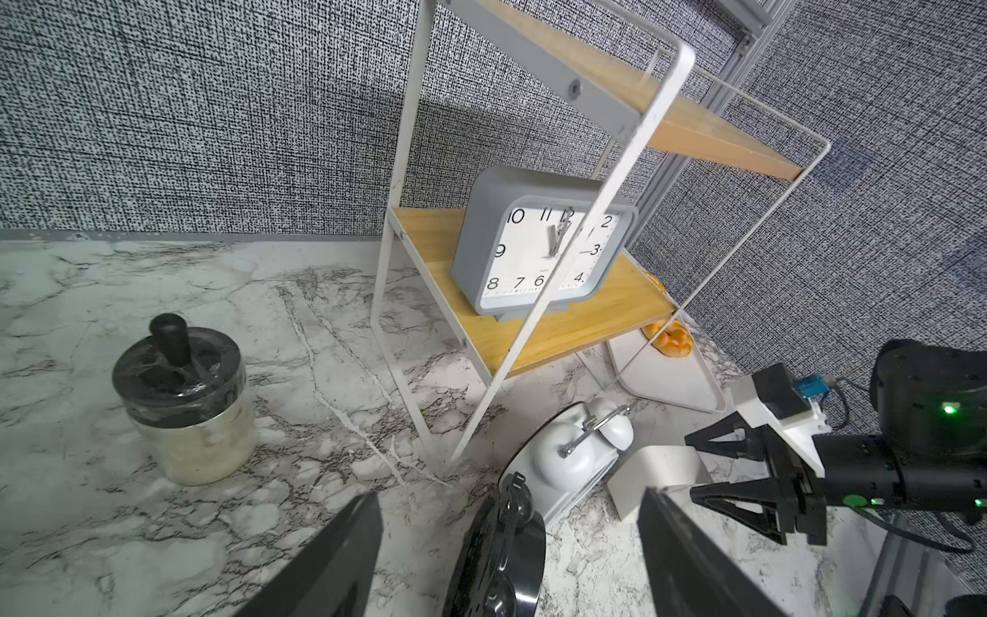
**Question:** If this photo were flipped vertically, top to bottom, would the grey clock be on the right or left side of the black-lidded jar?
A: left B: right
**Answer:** B

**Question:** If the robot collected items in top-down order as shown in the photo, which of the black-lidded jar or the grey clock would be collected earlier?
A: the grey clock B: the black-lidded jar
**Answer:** A

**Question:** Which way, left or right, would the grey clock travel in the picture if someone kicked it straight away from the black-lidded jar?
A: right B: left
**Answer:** A

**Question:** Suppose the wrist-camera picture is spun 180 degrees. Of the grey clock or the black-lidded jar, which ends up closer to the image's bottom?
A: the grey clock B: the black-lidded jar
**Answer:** A

